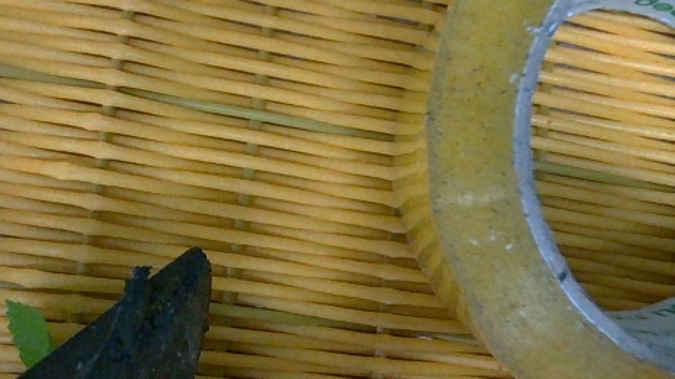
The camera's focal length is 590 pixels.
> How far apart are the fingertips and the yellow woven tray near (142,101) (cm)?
7.9 cm
